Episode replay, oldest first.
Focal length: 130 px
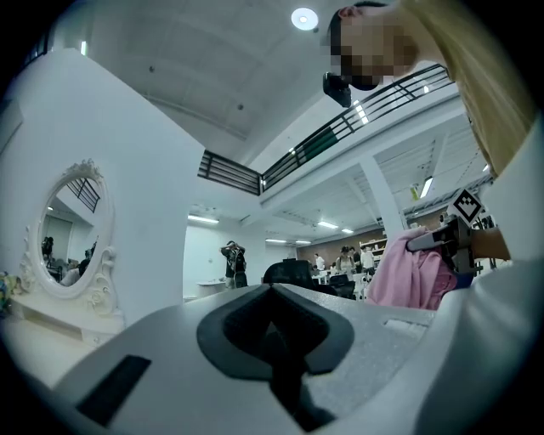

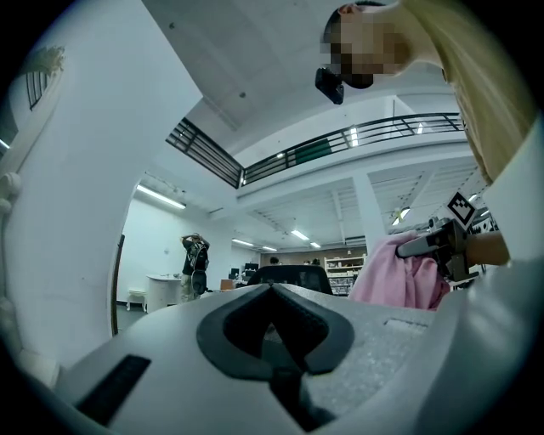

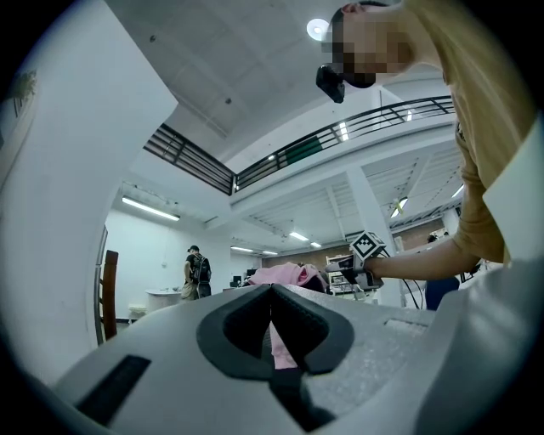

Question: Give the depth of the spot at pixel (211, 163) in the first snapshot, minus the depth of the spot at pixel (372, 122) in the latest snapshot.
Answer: 1.02 m

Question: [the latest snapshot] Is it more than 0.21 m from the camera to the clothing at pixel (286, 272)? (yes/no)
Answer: Yes

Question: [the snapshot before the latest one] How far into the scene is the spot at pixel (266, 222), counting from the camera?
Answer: 3.97 m

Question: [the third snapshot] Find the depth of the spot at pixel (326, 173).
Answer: 1.83 m

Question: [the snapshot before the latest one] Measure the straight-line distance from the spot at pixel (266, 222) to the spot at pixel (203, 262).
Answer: 2.18 m

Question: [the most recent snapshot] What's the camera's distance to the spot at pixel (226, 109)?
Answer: 3.58 m

